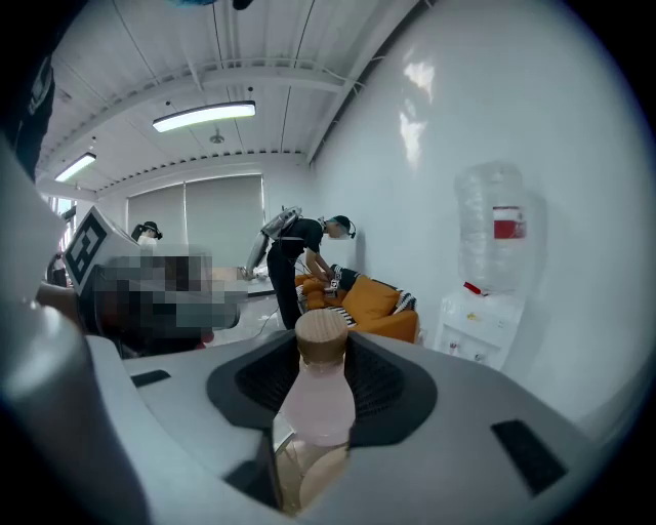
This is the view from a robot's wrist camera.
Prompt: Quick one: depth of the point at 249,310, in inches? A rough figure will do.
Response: roughly 91in

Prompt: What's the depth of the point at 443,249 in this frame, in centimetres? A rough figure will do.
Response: roughly 78cm

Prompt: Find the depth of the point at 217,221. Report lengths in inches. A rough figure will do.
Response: roughly 104in

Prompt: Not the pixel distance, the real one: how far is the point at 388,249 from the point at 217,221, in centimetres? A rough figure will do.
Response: roughly 309cm

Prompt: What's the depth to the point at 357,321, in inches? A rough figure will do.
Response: roughly 46in

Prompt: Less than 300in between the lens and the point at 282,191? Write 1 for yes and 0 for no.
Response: 1

